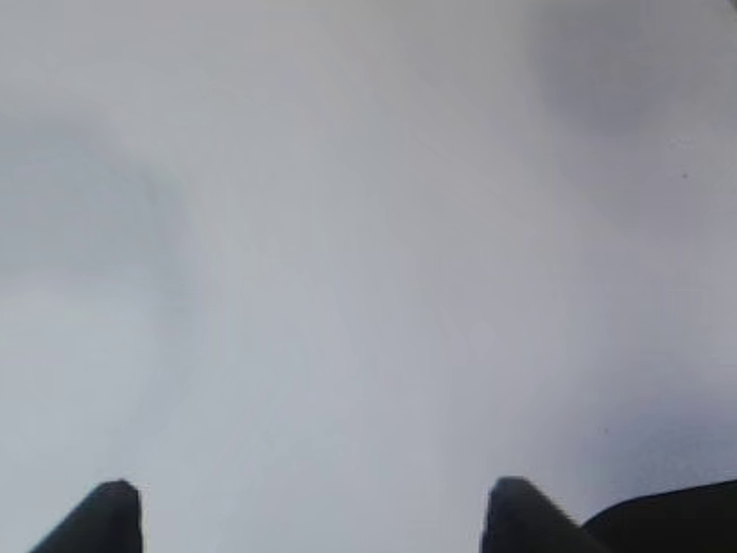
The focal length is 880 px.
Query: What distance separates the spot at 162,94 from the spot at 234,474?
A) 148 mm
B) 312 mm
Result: A
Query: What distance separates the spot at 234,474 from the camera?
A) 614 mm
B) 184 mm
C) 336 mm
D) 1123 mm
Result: C
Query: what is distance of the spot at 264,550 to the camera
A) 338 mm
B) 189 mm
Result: A
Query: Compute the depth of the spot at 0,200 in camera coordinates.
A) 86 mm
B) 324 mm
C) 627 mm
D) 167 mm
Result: B
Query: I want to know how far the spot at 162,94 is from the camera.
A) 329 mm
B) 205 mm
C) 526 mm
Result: A
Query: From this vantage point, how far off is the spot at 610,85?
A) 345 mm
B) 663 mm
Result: A
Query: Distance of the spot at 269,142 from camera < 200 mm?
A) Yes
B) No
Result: B
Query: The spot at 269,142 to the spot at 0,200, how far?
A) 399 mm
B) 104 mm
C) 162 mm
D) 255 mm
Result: B
